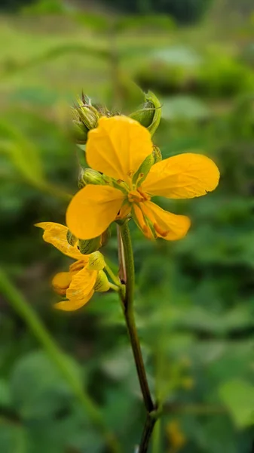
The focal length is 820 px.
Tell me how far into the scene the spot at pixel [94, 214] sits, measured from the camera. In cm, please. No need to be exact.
17cm.
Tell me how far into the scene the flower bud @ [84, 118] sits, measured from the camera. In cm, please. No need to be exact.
18cm.
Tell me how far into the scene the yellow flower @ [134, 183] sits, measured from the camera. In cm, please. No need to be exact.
19cm.
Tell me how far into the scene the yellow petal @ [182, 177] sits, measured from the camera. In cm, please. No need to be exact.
18cm.
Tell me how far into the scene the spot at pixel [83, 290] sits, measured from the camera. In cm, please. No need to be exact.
19cm.
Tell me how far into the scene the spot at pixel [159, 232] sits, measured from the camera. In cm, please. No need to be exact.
18cm.
